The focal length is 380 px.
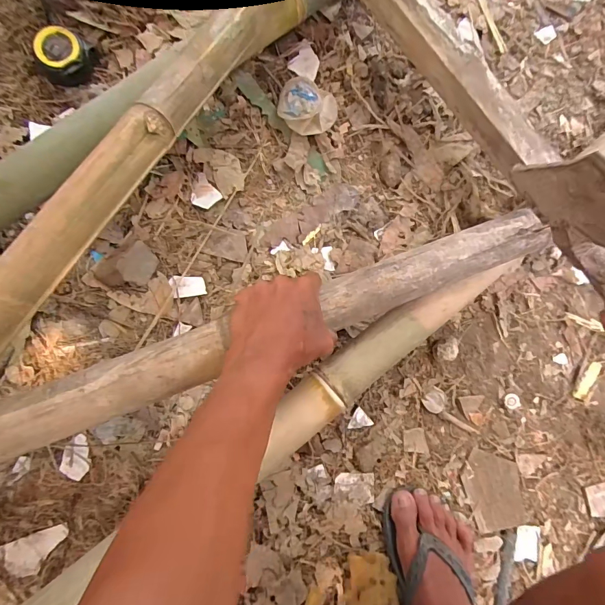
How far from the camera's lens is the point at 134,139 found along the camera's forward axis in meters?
0.418

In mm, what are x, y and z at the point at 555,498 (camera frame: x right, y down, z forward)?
(380, 294, 576)

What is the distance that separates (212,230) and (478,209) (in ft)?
1.326

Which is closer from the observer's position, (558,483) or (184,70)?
(184,70)

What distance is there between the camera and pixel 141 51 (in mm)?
575

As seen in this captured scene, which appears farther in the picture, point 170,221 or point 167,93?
point 170,221

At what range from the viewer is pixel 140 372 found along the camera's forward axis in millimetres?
386

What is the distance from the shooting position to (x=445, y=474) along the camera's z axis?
56.0cm

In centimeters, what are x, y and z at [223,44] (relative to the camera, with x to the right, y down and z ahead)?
(-9.4, -31.0, 46.1)

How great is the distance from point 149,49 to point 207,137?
0.158 metres

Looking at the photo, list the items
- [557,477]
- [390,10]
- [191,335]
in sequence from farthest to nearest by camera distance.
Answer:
[557,477] → [390,10] → [191,335]

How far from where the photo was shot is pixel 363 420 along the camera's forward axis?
0.549 m

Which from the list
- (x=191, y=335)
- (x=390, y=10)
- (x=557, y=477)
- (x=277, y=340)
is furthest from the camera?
(x=557, y=477)

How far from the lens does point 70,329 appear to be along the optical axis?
512 mm

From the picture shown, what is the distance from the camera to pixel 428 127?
602 mm

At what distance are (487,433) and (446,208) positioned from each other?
34.6cm

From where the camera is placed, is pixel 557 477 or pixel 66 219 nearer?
pixel 66 219

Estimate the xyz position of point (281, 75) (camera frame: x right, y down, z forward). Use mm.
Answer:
(-33, -354, 598)

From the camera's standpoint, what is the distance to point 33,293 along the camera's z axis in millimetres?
377

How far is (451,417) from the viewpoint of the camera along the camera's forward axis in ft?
1.881

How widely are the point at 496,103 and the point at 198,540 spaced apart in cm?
58.6

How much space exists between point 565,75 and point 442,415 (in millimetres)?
624

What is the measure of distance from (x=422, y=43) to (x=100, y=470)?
2.264 ft
